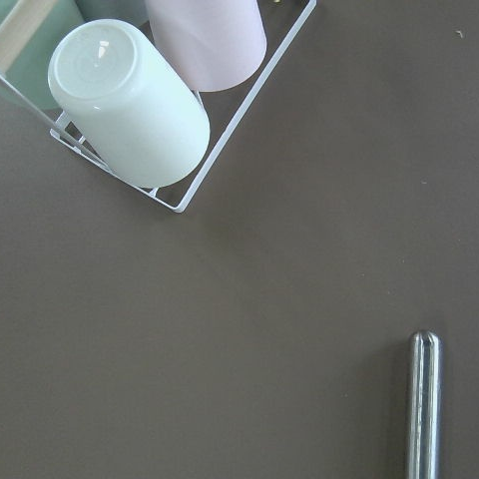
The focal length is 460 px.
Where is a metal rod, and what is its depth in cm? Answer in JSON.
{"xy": [426, 349], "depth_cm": 34.4}
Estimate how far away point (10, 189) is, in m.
0.399
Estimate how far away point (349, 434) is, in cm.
35.4
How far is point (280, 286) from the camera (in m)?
0.375
